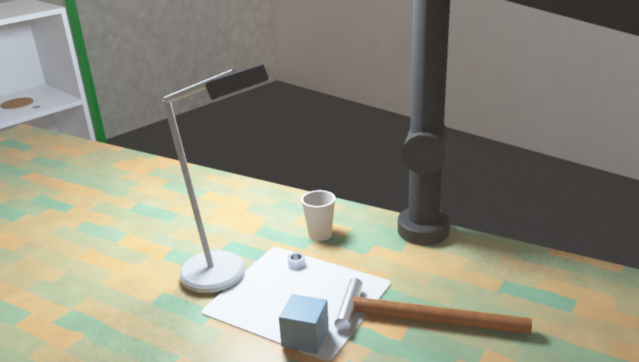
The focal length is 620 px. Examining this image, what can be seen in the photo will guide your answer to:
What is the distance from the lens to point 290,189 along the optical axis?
1.444 m

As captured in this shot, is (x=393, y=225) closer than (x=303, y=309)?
No

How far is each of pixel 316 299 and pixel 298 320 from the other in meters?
0.058

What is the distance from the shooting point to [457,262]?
1.153 metres

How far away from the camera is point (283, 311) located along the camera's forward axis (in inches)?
37.54

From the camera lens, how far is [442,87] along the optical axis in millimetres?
1090

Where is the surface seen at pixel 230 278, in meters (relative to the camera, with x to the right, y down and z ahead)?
(-0.159, 0.175, 1.107)

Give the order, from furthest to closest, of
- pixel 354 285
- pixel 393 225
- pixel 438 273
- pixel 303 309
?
1. pixel 393 225
2. pixel 438 273
3. pixel 354 285
4. pixel 303 309

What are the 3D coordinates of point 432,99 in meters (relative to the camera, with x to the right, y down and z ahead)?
(0.199, -0.144, 1.089)

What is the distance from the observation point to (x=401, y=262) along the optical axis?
1.163 m

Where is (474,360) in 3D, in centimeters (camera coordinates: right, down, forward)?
(23.3, 27.0, 92.7)

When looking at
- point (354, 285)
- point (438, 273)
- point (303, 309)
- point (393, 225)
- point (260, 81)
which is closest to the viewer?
point (260, 81)

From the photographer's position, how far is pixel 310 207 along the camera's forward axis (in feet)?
3.932

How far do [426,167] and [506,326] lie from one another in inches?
12.66

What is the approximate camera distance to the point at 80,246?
4.155ft

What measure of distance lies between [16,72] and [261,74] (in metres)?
1.643

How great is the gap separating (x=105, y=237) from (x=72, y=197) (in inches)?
8.90

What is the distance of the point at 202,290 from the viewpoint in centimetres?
109.4

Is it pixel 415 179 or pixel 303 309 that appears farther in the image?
pixel 415 179

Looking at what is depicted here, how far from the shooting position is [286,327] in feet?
3.104

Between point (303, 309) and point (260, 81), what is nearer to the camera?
point (260, 81)

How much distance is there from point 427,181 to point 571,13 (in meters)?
0.380

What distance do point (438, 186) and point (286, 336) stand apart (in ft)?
1.402
